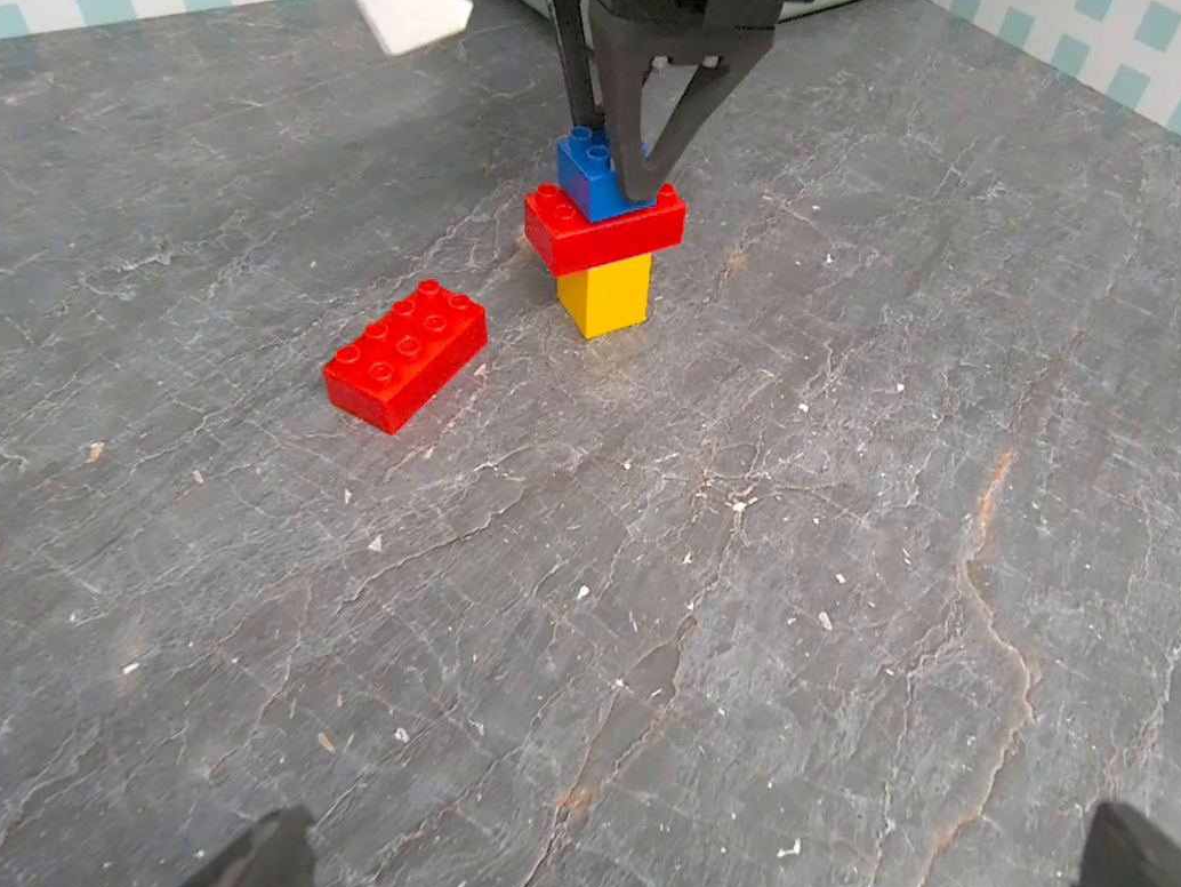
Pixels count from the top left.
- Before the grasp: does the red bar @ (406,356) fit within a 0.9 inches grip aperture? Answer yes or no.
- no
